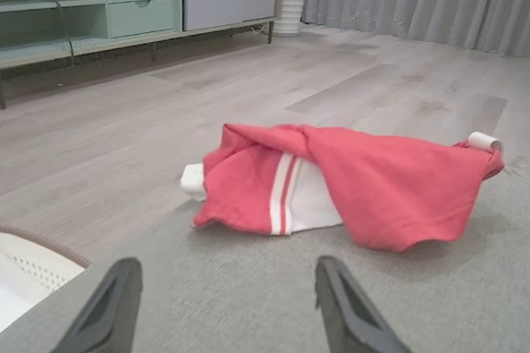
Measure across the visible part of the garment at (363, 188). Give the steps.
Real size: about 17.9 cm
Edge pixels: (204, 180), (476, 194)
Size in the image = sqrt((476 - 204)^2 + (194 - 180)^2) = 272 px
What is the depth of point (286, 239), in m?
0.305
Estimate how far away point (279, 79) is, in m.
2.116
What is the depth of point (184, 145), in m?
1.391
